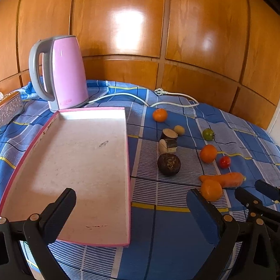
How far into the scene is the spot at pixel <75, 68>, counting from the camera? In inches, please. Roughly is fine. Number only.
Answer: 12
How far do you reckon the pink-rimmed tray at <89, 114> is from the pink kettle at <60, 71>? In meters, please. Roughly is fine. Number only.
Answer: 0.16
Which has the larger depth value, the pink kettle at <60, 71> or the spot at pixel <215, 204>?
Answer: pink kettle at <60, 71>
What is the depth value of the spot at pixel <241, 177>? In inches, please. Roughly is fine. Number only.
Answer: 8
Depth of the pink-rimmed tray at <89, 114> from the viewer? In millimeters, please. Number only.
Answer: 321
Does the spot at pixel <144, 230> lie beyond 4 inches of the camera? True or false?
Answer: True
